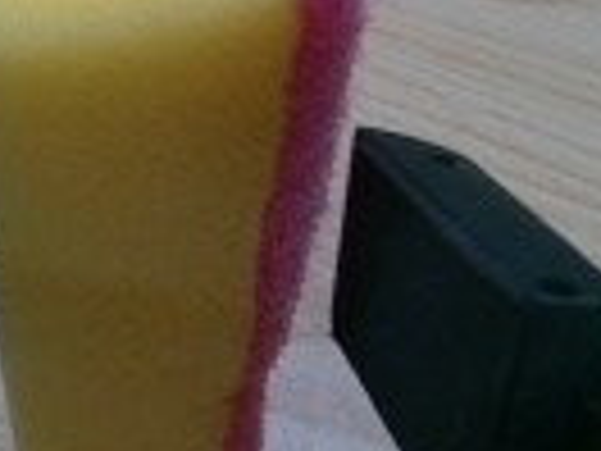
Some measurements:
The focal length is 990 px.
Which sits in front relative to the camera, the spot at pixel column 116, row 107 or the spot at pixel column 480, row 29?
Should be the spot at pixel column 116, row 107.
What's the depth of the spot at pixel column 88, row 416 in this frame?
Its depth is about 4.3 inches.
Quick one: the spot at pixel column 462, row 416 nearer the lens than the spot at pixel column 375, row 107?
yes
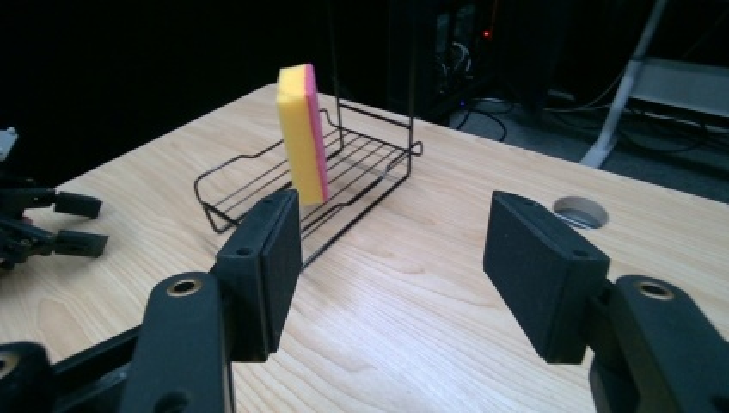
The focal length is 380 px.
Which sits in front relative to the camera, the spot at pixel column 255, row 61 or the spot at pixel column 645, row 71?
Should be the spot at pixel column 255, row 61.
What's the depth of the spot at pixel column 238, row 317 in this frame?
Its depth is about 2.8 inches.
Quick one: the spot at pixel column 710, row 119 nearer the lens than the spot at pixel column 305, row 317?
no
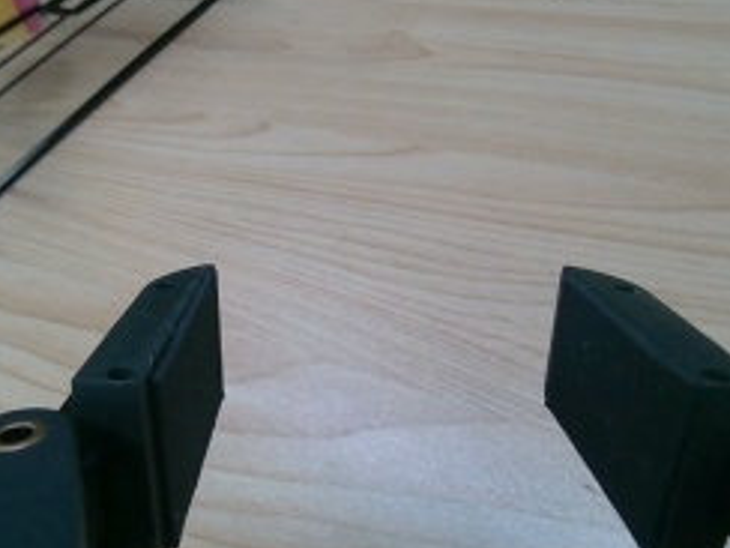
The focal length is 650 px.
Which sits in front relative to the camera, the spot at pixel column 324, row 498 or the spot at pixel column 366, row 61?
Should be the spot at pixel column 324, row 498.
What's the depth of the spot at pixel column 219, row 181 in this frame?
Its depth is about 9.6 inches.
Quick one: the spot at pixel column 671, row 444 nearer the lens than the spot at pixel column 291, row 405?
yes
